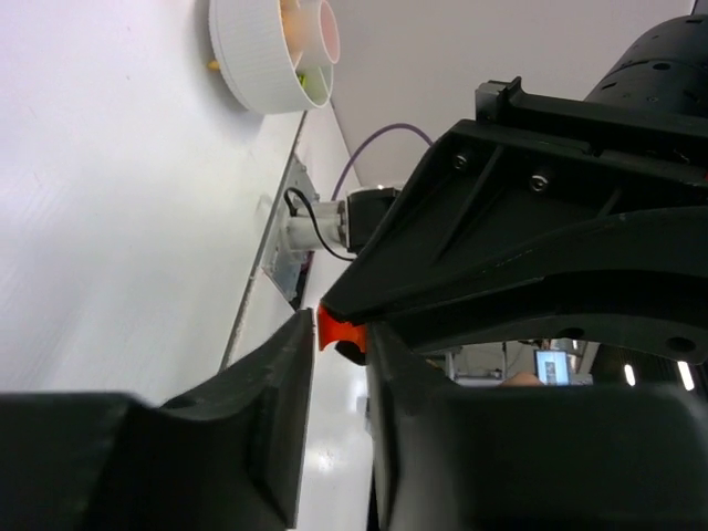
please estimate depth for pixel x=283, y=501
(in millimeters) 96
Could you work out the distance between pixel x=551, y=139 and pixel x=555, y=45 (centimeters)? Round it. 65
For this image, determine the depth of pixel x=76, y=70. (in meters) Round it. 0.30
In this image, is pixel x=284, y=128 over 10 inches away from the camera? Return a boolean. true
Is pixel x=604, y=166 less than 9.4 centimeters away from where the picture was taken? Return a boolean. false
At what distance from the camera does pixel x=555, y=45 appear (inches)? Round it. 26
